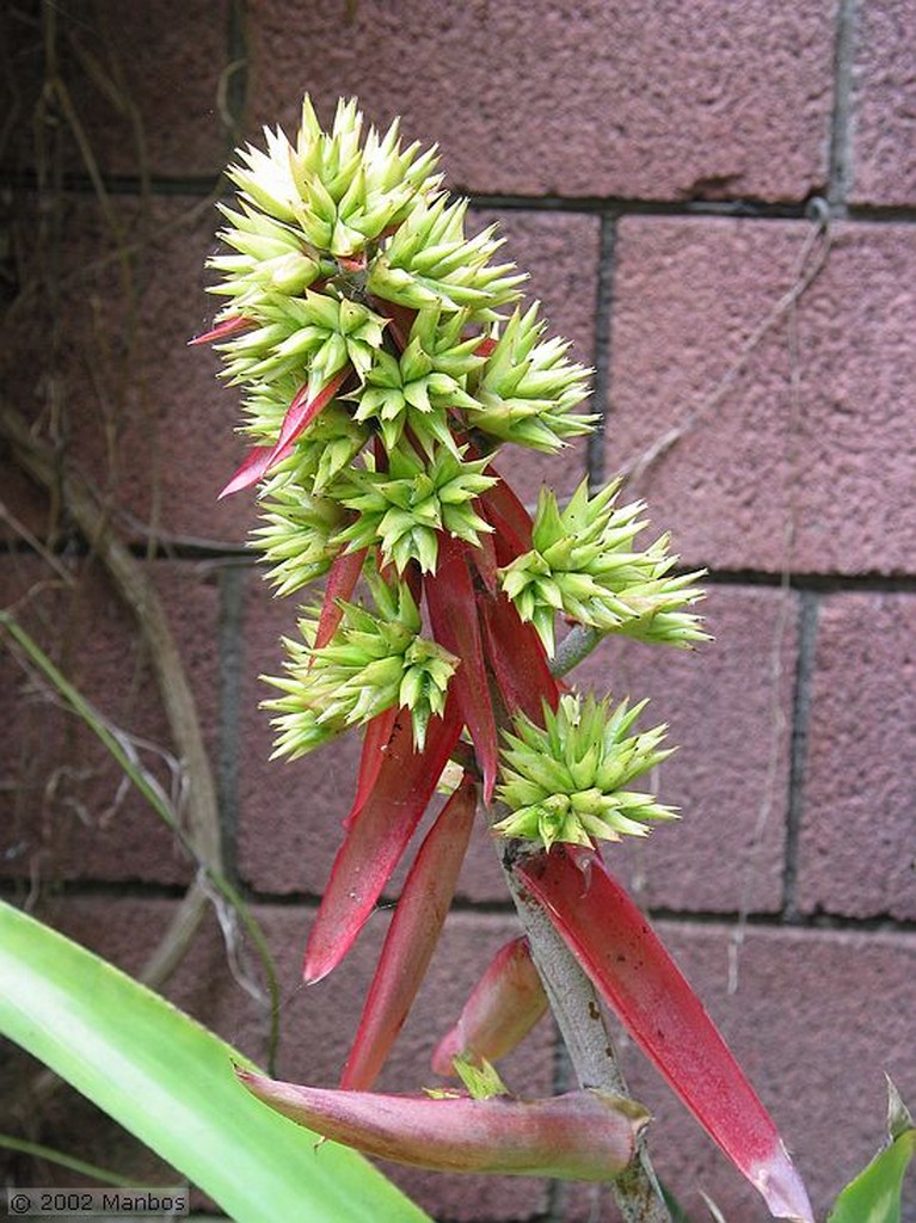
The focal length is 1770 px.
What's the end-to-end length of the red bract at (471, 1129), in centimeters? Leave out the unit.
15.9
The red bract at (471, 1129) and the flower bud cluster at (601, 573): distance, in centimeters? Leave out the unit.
23.1
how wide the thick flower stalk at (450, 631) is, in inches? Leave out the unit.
7.0
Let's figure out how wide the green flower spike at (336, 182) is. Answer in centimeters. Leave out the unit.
8.3
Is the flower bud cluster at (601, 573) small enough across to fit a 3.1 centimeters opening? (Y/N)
N.
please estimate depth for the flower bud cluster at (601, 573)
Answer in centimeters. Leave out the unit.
73.8
